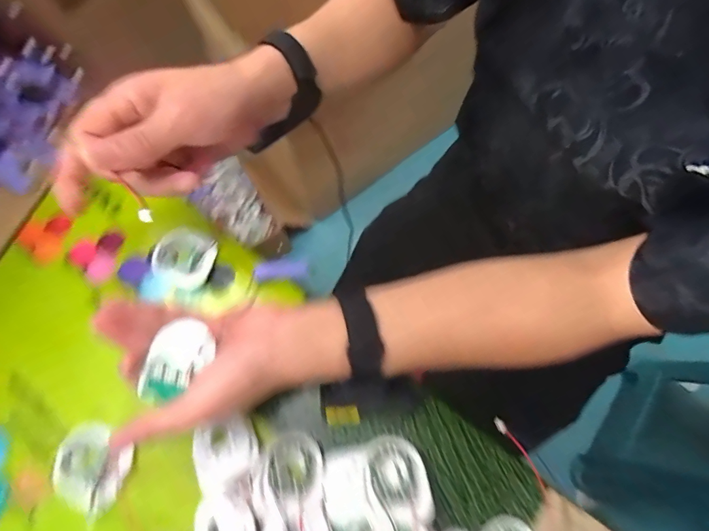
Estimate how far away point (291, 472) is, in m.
0.299
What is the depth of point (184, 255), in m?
0.364
